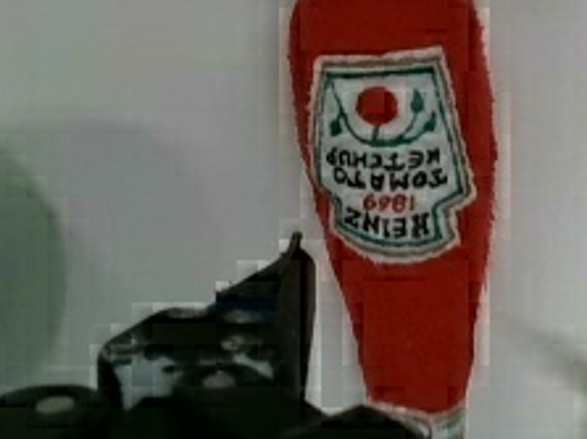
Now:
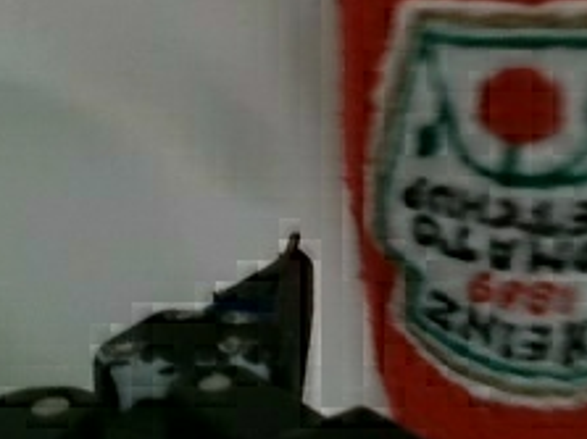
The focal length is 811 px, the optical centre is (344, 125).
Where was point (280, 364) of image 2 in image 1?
on the gripper
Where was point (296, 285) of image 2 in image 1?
on the gripper
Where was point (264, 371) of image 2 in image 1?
on the gripper
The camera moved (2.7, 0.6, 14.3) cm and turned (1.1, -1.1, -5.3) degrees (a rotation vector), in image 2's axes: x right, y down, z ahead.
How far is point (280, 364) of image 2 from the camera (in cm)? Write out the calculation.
In image 1: it moves with the camera, so can't triangulate
Estimated depth ≈ 11.4 cm
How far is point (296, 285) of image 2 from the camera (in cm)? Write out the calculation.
In image 1: it moves with the camera, so can't triangulate
Estimated depth ≈ 13.9 cm
